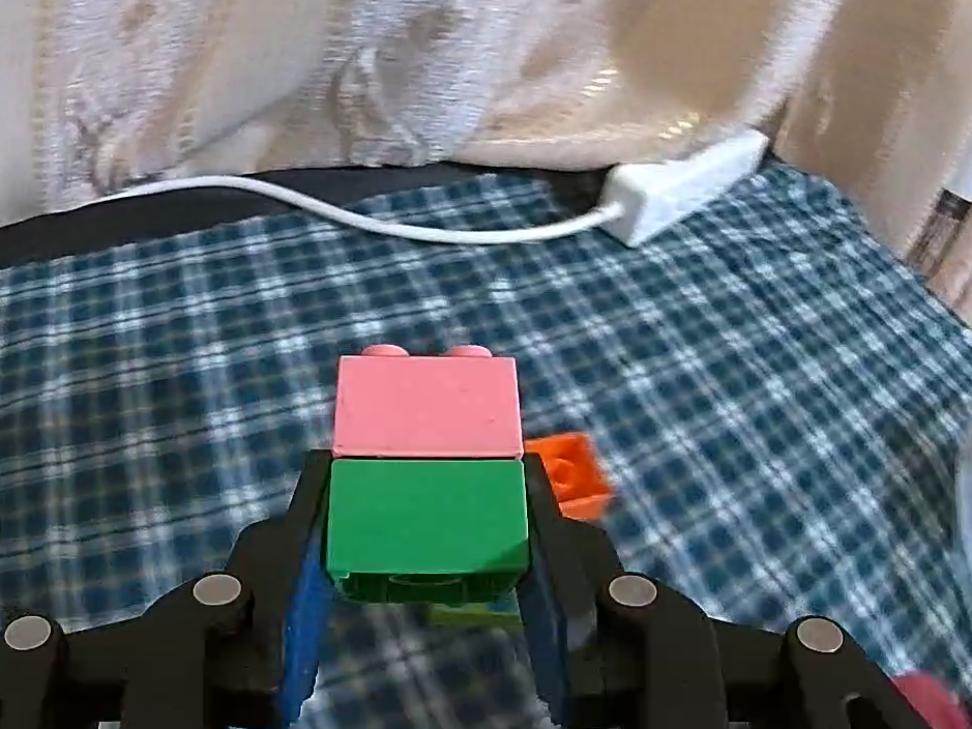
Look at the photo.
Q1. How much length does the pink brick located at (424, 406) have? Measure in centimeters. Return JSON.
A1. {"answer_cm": 3.1}

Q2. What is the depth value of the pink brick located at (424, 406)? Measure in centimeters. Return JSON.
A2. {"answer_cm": 10.6}

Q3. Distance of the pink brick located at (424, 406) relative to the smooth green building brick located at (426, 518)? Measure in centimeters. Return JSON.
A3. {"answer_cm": 2.0}

